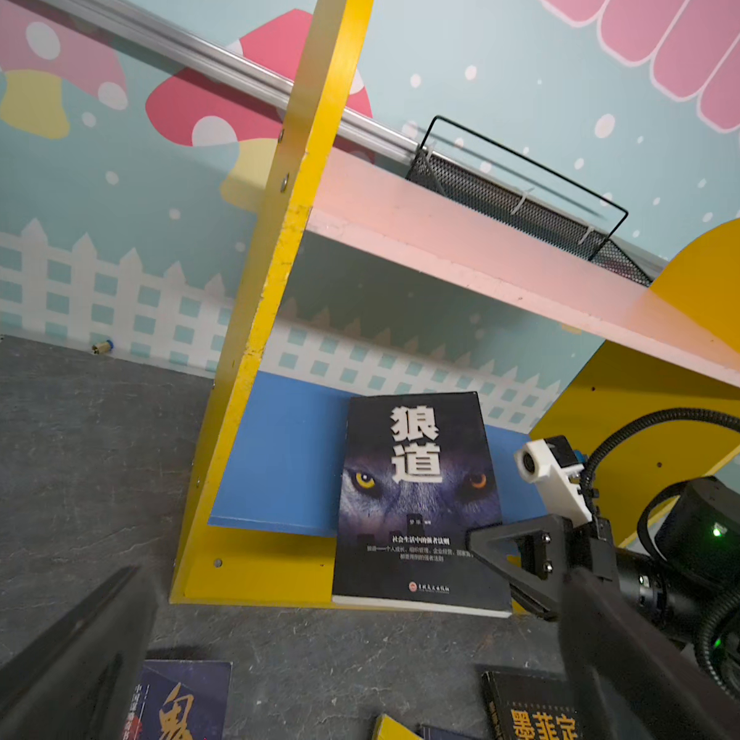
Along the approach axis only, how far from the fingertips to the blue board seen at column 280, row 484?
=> roughly 25.0cm
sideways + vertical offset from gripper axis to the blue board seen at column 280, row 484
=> 6.6cm to the left, 19.8cm down
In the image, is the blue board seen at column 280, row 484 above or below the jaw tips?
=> above
